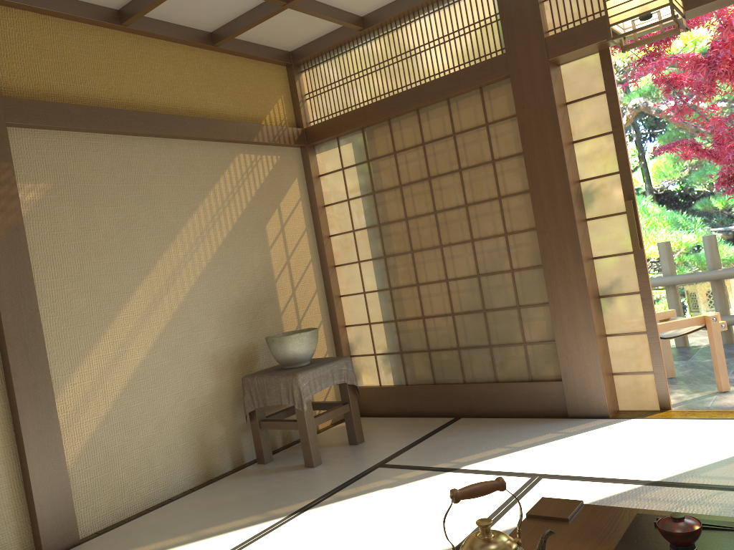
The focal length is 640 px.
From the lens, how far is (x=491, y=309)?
439cm

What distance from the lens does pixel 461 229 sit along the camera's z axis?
447 cm

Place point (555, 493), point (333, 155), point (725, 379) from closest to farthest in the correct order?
1. point (555, 493)
2. point (725, 379)
3. point (333, 155)

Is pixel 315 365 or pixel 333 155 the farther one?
pixel 333 155

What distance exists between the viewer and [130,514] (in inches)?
143

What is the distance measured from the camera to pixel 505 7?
4010 millimetres

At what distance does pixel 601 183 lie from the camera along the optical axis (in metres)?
3.97

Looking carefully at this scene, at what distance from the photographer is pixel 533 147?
4.00 metres

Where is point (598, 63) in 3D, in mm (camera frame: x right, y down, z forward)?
(1420, -1301, 3906)

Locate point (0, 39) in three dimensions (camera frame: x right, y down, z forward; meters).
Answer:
(-1.96, -1.27, 3.40)

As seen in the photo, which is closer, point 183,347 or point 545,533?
point 545,533

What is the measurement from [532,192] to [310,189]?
1.89 metres

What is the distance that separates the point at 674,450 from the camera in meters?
3.16

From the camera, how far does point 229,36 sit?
14.4 feet

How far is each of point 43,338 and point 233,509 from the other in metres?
1.34

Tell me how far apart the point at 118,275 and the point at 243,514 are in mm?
1564

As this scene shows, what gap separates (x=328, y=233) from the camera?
520 centimetres

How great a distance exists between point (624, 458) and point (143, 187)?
316cm

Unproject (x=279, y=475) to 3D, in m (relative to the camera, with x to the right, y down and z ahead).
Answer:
(-0.53, 1.22, 3.87)

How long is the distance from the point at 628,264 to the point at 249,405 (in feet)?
8.41

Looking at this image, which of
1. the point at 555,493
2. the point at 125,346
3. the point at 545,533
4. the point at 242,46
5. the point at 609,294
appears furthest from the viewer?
the point at 242,46

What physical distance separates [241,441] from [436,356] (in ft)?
4.99

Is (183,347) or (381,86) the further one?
(381,86)
